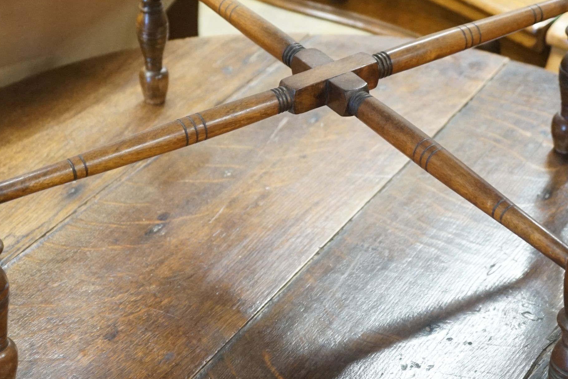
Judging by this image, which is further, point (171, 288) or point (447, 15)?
point (447, 15)

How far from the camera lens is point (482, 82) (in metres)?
1.16

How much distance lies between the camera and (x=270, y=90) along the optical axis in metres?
0.83

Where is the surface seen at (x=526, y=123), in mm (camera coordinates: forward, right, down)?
(1084, 305, -83)

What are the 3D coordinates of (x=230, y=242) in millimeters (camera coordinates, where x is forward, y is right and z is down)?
(908, -56, 55)

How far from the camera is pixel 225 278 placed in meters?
0.86

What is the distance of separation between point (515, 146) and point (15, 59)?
65 cm

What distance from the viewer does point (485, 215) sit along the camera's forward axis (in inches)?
37.4

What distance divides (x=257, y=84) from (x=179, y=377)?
0.51 m

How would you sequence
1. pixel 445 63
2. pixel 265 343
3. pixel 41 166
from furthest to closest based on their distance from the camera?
1. pixel 445 63
2. pixel 41 166
3. pixel 265 343

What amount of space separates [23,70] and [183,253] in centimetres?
44

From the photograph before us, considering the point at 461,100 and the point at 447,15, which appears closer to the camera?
the point at 461,100

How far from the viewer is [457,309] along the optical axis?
2.70ft

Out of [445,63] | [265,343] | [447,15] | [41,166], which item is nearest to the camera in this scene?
[265,343]

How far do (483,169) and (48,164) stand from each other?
0.50 meters

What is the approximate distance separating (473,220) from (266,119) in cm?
27

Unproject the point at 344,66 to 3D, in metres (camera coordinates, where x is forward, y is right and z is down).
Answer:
(0.85, 0.06, -0.12)

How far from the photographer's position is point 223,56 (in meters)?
1.23

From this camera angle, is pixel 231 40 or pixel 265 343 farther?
pixel 231 40

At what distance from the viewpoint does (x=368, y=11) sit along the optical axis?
5.75 ft

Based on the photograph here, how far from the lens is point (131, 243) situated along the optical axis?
0.90 m

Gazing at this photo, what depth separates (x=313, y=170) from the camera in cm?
101

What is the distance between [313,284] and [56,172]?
28 centimetres
